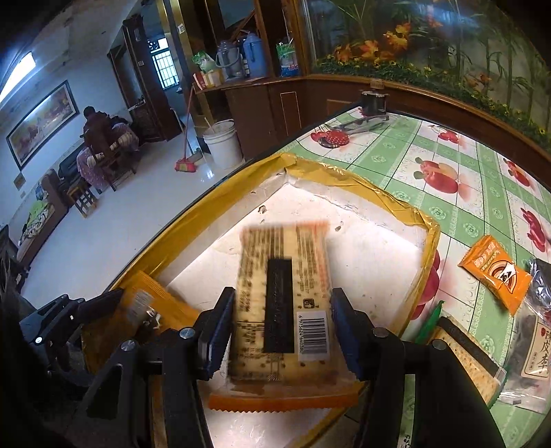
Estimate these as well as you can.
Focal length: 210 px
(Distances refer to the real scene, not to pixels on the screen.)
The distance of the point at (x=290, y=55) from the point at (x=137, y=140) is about 8.9 feet.
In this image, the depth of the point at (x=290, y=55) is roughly 3.1 feet.
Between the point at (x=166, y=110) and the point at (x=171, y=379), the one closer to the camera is the point at (x=171, y=379).
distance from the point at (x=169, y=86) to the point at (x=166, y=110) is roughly 5.1 feet
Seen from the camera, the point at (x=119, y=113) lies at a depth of 9.4 feet.
